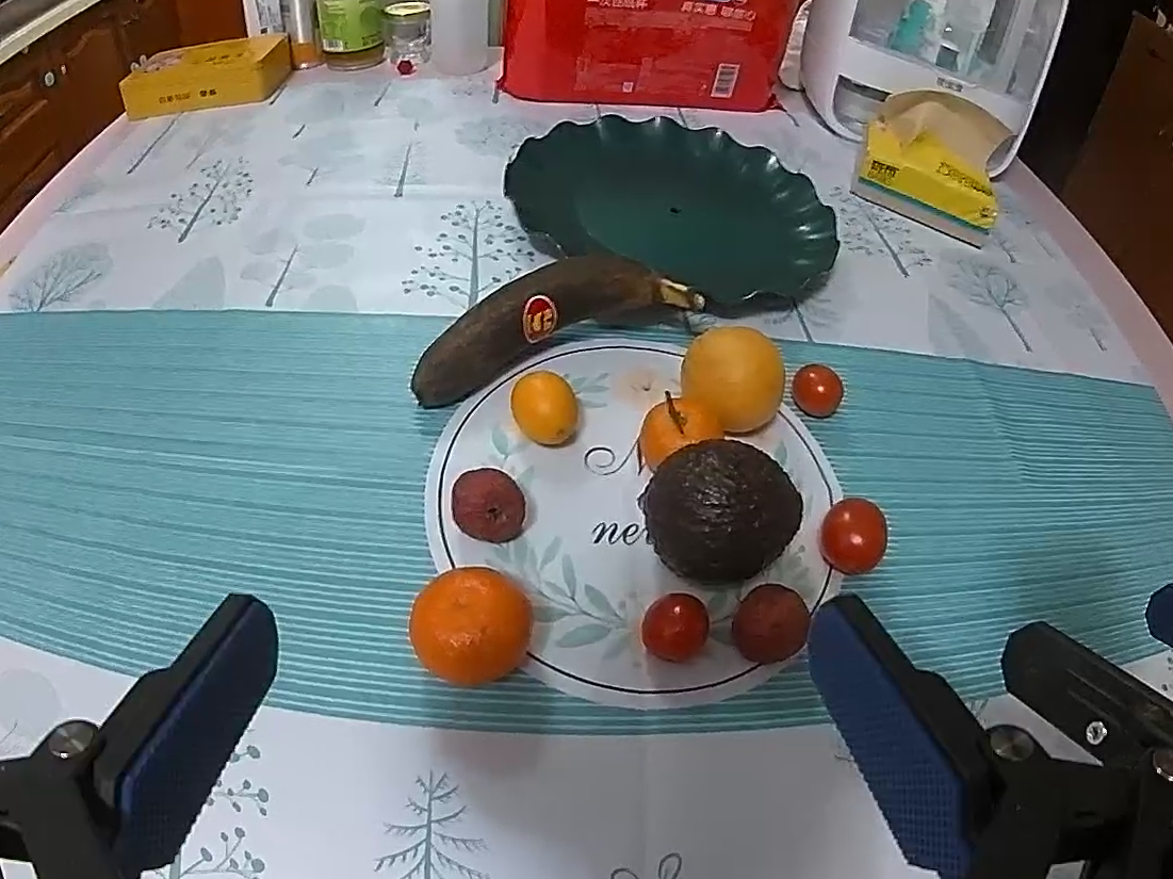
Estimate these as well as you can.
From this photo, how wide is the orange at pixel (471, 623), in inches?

I'd estimate 1.8 in.

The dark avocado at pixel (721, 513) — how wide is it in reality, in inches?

About 2.4 in, judging by the image.

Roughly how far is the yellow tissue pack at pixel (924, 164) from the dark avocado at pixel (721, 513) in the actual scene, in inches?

Roughly 17.0 in in a straight line.

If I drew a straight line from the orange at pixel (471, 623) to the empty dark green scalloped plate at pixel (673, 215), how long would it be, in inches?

13.2 in

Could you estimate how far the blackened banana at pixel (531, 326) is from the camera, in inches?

Its depth is about 13.1 in.

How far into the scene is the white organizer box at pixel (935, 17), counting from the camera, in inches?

Estimated at 20.1 in.

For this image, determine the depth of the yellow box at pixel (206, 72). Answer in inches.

Depth: 21.8 in.

